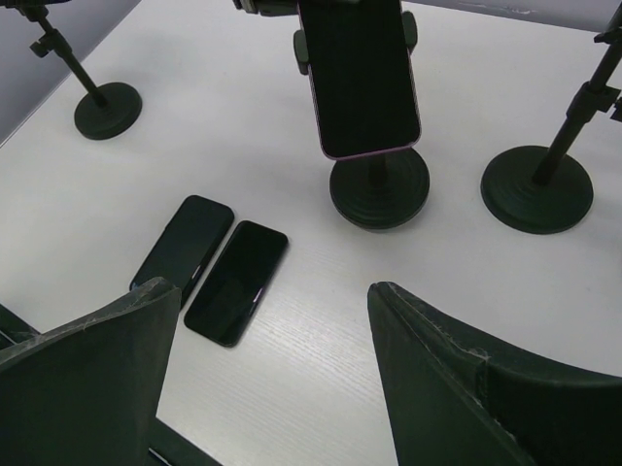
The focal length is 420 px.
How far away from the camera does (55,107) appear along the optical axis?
2.240 ft

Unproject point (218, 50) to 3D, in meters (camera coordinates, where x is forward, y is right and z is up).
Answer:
(0.689, -0.156, 0.306)

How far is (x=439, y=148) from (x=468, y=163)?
0.134ft

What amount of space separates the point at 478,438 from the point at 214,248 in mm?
463

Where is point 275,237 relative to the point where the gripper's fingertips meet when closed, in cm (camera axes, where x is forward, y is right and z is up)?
(35.6, -2.9, 1.2)

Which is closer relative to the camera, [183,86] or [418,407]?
[418,407]

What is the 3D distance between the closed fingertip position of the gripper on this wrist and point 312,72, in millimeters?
200

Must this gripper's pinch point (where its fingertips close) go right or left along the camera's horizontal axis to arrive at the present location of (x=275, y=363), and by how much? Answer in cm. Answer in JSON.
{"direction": "left", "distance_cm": 2.4}

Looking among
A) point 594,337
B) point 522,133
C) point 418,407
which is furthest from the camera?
point 522,133

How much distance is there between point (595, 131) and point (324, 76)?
404 millimetres

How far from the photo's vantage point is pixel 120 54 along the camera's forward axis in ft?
2.372

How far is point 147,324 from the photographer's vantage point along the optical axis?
0.361ft

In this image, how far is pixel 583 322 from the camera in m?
0.428

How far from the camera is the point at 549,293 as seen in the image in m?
0.445

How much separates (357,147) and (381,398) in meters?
0.254

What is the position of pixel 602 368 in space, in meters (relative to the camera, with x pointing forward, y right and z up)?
(0.408, 0.269, -0.126)

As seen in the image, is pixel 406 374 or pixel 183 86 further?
pixel 183 86

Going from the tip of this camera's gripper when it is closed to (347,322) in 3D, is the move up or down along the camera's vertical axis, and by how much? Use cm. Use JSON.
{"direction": "down", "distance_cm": 7.9}

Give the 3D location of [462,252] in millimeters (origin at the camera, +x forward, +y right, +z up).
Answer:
(476, 166, -22)

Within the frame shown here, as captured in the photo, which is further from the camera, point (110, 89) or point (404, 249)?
point (110, 89)

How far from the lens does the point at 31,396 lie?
0.057 m

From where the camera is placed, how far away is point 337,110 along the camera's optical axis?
300 millimetres

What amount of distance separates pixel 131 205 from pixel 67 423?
544 mm

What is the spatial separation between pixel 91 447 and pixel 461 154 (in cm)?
53.0

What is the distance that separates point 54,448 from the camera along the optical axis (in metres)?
0.064

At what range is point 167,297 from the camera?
129mm

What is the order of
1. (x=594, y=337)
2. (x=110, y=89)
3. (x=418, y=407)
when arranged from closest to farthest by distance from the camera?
(x=418, y=407), (x=594, y=337), (x=110, y=89)
